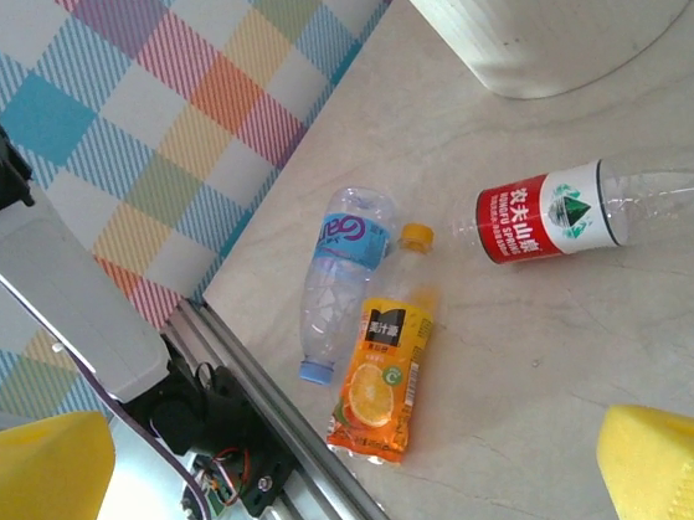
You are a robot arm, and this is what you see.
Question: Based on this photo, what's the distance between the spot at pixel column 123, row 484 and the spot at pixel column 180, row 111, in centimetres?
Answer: 53.1 cm

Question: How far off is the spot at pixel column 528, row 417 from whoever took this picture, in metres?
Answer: 0.347 m

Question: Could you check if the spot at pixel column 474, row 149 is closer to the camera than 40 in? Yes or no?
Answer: yes

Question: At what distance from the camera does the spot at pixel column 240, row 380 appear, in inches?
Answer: 23.3 in

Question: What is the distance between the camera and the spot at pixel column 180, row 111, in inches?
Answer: 27.8 in

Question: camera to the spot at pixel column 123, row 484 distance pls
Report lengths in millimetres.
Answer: 667 mm

